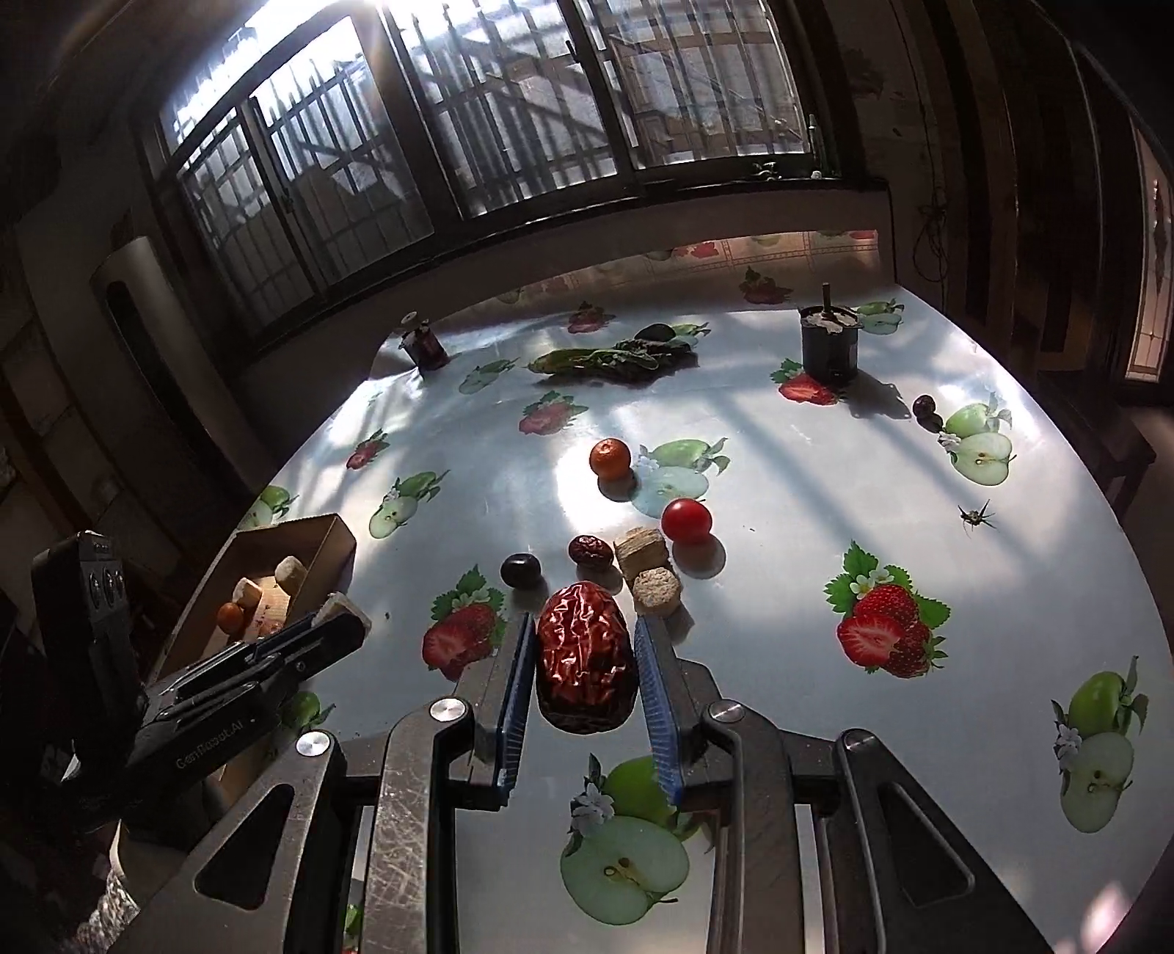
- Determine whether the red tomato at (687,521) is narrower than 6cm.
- yes
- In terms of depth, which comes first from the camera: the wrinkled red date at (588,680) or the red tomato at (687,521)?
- the wrinkled red date
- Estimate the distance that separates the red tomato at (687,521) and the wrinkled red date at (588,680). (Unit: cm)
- 18.8cm
